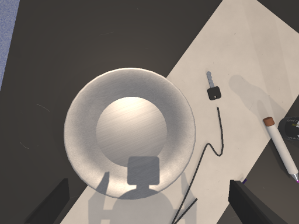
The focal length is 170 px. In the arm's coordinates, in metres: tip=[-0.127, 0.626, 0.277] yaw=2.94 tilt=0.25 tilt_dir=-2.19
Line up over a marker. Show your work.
Marker: at (281, 147)
Going straight down, the gripper lands at: (138, 143)
Gap right in the image ≈ 0.260 m
Gap up in the image ≈ -0.009 m
Image right, in the arm's axes = (cos(yaw), sin(yaw)) = (cos(2.94), sin(2.94)) = (-0.980, 0.200)
Image up, in the arm's axes = (-sin(yaw), cos(yaw)) = (-0.200, -0.980)
Move = gap right × image right + gap up × image up = 0.260 × (-0.980, 0.200) + (-0.009) × (-0.200, -0.980) = (-0.253, 0.061) m
Target = tip + move = (-0.127, 0.626) + (-0.253, 0.061) = (-0.380, 0.687) m
Distance to move = √((-0.253)² + 0.061²) = 0.260 m
Already lined up (within 0.02 m)? 0.260 ≥ 0.02, so no
